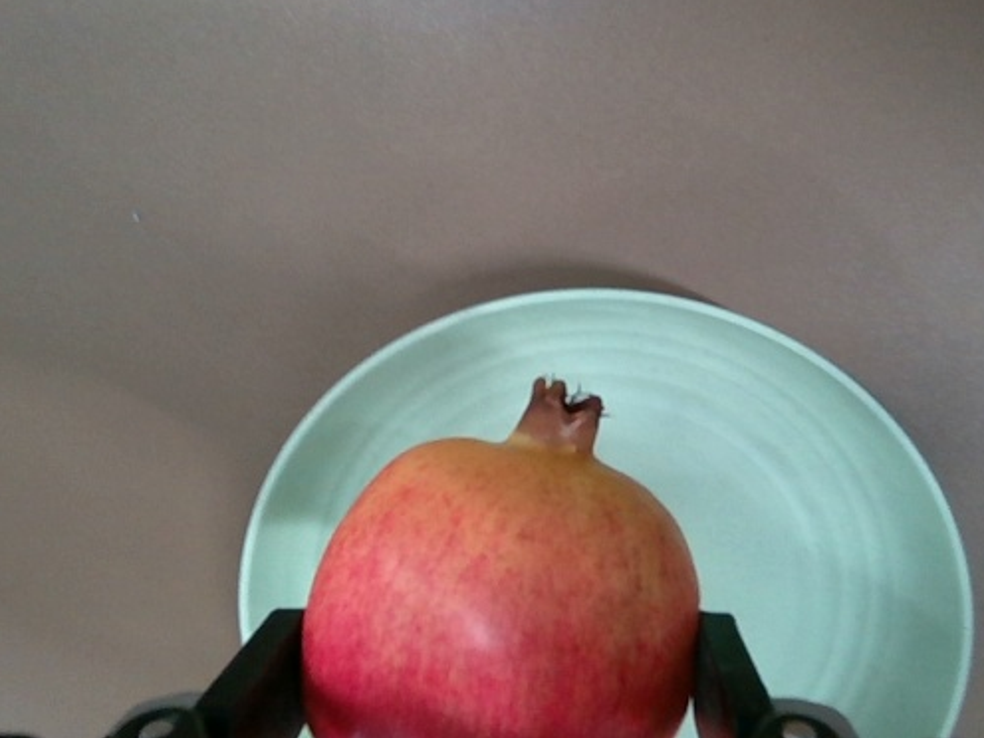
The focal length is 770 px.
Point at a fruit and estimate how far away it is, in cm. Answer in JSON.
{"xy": [502, 619], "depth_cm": 11.9}
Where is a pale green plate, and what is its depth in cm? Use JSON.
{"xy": [806, 504], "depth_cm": 23.9}
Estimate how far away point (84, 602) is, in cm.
27.6
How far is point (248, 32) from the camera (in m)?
0.224
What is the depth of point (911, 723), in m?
0.242
